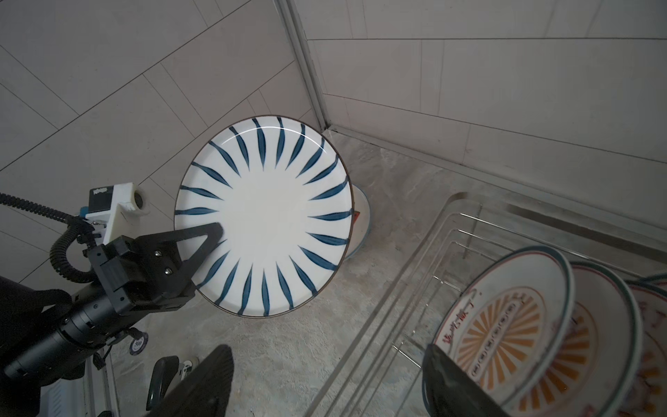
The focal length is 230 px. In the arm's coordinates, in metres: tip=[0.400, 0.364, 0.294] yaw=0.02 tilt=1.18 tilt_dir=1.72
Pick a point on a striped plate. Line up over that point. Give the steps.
Striped plate: at (267, 180)
Spot straight below the gripper: (384, 408)
Offset right in the image ≈ -0.076 m
Offset up in the image ≈ 0.186 m
Image right, in the arm's axes = (cos(yaw), sin(yaw)) = (cos(0.02), sin(0.02)) = (1.000, 0.020)
Image up, in the arm's axes = (-sin(yaw), cos(yaw)) = (-0.020, 1.000)
Move = offset right × image right + offset up × image up = -0.076 × (1.000, 0.020) + 0.186 × (-0.020, 1.000) = (-0.080, 0.184) m
Goal = tip + move = (0.400, 0.364) + (-0.080, 0.184) = (0.320, 0.548) m
Length of the move = √((-0.080)² + 0.184²) = 0.201 m
Lined up before the move (within 0.02 m)? 0.201 ≥ 0.02, so no
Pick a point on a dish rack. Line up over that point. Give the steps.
Dish rack: at (378, 393)
Spot straight below the gripper: (384, 408)
Offset right in the image ≈ -0.005 m
Offset up in the image ≈ 0.016 m
Image right, in the arm's axes = (cos(yaw), sin(yaw)) = (cos(0.02), sin(0.02)) = (1.000, 0.020)
Image up, in the arm's axes = (-sin(yaw), cos(yaw)) = (-0.020, 1.000)
Move = offset right × image right + offset up × image up = -0.005 × (1.000, 0.020) + 0.016 × (-0.020, 1.000) = (-0.005, 0.016) m
Goal = tip + move = (0.400, 0.364) + (-0.005, 0.016) = (0.395, 0.380) m
Length of the move = √((-0.005)² + 0.016²) = 0.017 m
Lined up before the move (within 0.02 m)? 0.017 < 0.02, so yes
